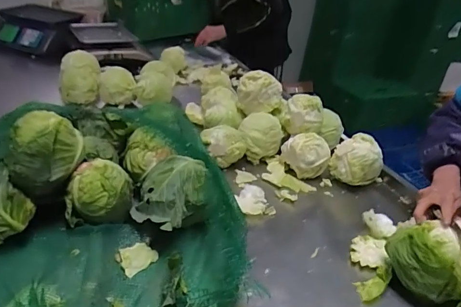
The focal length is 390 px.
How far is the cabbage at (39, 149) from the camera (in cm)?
78.7
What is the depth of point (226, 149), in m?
1.037
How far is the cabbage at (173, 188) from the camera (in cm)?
81.7
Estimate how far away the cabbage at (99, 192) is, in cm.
84.0
